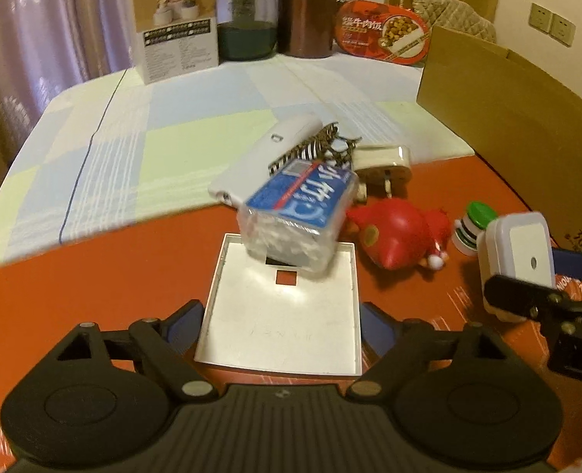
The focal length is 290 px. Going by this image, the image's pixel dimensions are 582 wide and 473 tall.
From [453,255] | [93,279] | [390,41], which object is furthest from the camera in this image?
[390,41]

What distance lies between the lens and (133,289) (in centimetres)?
16.8

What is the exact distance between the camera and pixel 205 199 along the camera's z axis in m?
0.221

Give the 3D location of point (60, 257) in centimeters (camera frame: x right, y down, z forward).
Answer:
(-18.5, 1.7, 17.7)

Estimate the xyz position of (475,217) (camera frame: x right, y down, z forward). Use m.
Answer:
(0.136, -0.014, 0.181)

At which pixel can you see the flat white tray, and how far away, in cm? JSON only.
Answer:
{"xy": [282, 323], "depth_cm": 15.5}

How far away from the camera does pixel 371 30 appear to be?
1.525ft

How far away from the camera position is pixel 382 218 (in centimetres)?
16.6

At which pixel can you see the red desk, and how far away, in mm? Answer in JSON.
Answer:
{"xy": [96, 292], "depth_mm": 163}

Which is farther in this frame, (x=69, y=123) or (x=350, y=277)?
(x=69, y=123)

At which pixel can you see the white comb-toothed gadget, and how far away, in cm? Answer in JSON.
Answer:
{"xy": [267, 160], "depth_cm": 23.4}

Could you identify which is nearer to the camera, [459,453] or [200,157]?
[459,453]

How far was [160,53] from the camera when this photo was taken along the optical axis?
351mm

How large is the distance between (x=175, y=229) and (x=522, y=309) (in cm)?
23.0

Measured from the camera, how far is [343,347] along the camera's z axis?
145mm

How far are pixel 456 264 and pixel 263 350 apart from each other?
0.154m

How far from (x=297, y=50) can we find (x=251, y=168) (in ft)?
1.229

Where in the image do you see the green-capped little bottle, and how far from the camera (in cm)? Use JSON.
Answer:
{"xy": [473, 228], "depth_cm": 18.3}

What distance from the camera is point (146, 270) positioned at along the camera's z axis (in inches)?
7.02

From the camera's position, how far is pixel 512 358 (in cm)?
6.1

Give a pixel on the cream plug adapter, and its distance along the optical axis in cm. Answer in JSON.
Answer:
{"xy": [384, 162], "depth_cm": 20.7}

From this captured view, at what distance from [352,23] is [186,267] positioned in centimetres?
56.7
